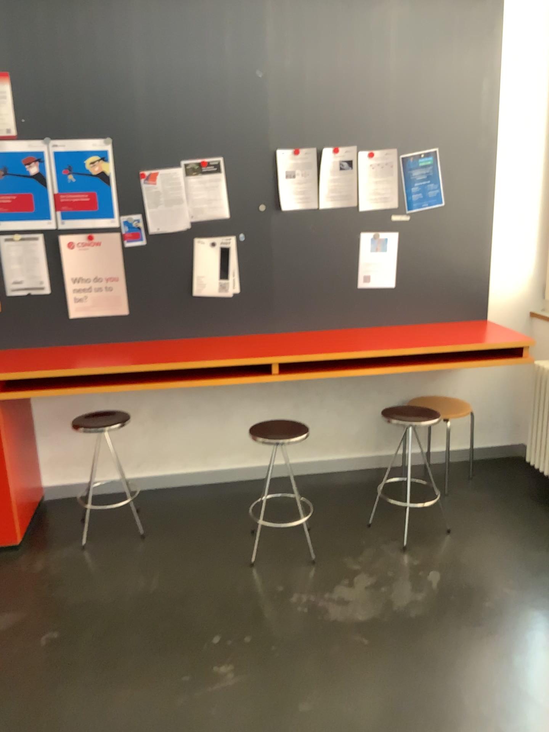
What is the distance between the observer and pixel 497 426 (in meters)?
3.82

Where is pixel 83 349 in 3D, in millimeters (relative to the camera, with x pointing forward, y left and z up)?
(3088, 962, 46)

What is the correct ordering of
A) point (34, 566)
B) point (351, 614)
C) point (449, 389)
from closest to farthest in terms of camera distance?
point (351, 614), point (34, 566), point (449, 389)

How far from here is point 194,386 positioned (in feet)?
9.69

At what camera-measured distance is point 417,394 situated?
3730 mm

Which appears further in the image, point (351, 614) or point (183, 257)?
point (183, 257)

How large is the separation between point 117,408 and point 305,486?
3.81ft

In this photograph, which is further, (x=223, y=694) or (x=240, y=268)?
(x=240, y=268)

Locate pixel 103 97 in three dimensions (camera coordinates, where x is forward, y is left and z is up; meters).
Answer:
(2.99, 0.83, 1.28)

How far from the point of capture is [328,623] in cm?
237

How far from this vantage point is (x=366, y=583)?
8.58 ft

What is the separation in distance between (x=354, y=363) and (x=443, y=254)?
36.1 inches

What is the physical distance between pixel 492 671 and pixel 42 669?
157cm

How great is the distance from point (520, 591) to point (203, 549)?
141 centimetres

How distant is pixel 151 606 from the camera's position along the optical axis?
2.50m

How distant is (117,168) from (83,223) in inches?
12.8

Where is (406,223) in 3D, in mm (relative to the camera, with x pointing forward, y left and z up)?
(3355, -728, 740)

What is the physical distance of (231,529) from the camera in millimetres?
3109

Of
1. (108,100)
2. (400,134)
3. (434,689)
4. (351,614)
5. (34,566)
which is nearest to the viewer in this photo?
(434,689)

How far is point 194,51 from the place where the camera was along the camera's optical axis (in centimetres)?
301

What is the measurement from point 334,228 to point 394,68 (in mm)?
862

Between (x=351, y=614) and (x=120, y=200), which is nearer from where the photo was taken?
(x=351, y=614)

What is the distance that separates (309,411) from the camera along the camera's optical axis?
3617 millimetres
